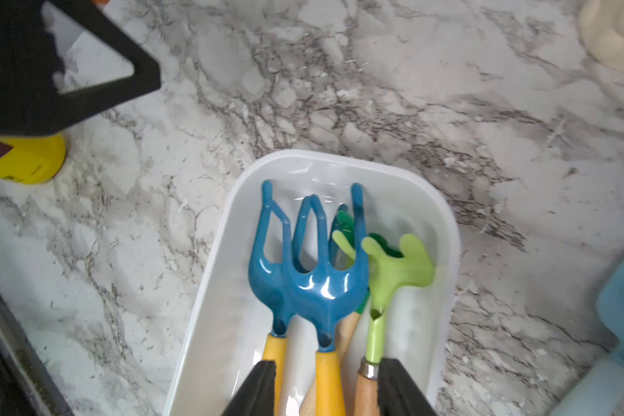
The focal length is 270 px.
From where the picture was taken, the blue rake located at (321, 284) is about 20 cm away.
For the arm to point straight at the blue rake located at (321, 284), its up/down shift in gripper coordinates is 4 cm down.
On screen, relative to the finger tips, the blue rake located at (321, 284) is higher.
